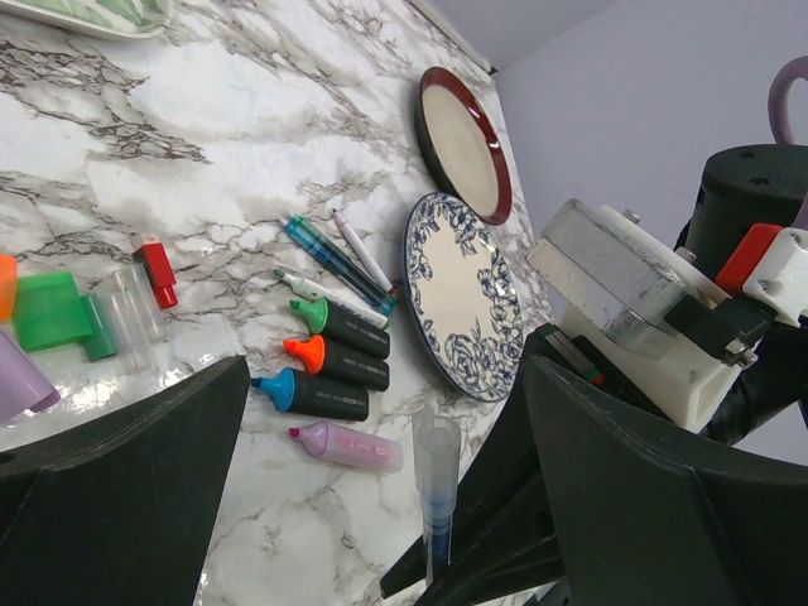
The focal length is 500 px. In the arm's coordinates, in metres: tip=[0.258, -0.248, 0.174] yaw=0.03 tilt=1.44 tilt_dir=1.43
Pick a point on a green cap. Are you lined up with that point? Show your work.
Green cap: at (48, 316)
Where the gripper would land if it went straight down: (138, 443)
Gap right in the image ≈ -0.056 m
Gap up in the image ≈ 0.043 m
Image right, in the arm's axes = (cos(yaw), sin(yaw)) = (cos(0.03), sin(0.03)) = (1.000, 0.030)
Image up, in the arm's axes = (-sin(yaw), cos(yaw)) = (-0.030, 1.000)
Move = gap right × image right + gap up × image up = -0.056 × (1.000, 0.030) + 0.043 × (-0.030, 1.000) = (-0.057, 0.041) m
Goal = tip + move = (0.258, -0.248) + (-0.057, 0.041) = (0.201, -0.207) m
Distance to move = √((-0.057)² + 0.041²) = 0.070 m
Lined up (within 0.02 m)? 0.070 ≥ 0.02, so no
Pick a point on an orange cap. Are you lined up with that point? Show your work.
Orange cap: at (309, 350)
Where the gripper would land if it went straight down: (138, 443)
Gap right in the image ≈ 0.087 m
Gap up in the image ≈ 0.073 m
Image right, in the arm's axes = (cos(yaw), sin(yaw)) = (cos(0.03), sin(0.03)) = (1.000, 0.030)
Image up, in the arm's axes = (-sin(yaw), cos(yaw)) = (-0.030, 1.000)
Move = gap right × image right + gap up × image up = 0.087 × (1.000, 0.030) + 0.073 × (-0.030, 1.000) = (0.085, 0.076) m
Goal = tip + move = (0.258, -0.248) + (0.085, 0.076) = (0.343, -0.172) m
Distance to move = √(0.085² + 0.076²) = 0.114 m
Lined up (within 0.02 m)? 0.114 ≥ 0.02, so no
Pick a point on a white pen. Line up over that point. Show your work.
White pen: at (301, 284)
Where the gripper would land if it went straight down: (138, 443)
Gap right in the image ≈ 0.077 m
Gap up in the image ≈ 0.119 m
Image right, in the arm's axes = (cos(yaw), sin(yaw)) = (cos(0.03), sin(0.03)) = (1.000, 0.030)
Image up, in the arm's axes = (-sin(yaw), cos(yaw)) = (-0.030, 1.000)
Move = gap right × image right + gap up × image up = 0.077 × (1.000, 0.030) + 0.119 × (-0.030, 1.000) = (0.073, 0.121) m
Goal = tip + move = (0.258, -0.248) + (0.073, 0.121) = (0.331, -0.127) m
Distance to move = √(0.073² + 0.121²) = 0.141 m
Lined up already (within 0.02 m)? 0.141 ≥ 0.02, so no
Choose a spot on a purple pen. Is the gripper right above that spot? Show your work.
Purple pen: at (330, 442)
Where the gripper would land if it went straight down: (138, 443)
Gap right in the image ≈ 0.112 m
Gap up in the image ≈ 0.018 m
Image right, in the arm's axes = (cos(yaw), sin(yaw)) = (cos(0.03), sin(0.03)) = (1.000, 0.030)
Image up, in the arm's axes = (-sin(yaw), cos(yaw)) = (-0.030, 1.000)
Move = gap right × image right + gap up × image up = 0.112 × (1.000, 0.030) + 0.018 × (-0.030, 1.000) = (0.111, 0.021) m
Goal = tip + move = (0.258, -0.248) + (0.111, 0.021) = (0.369, -0.227) m
Distance to move = √(0.111² + 0.021²) = 0.113 m
Lined up (within 0.02 m)? 0.113 ≥ 0.02, so no
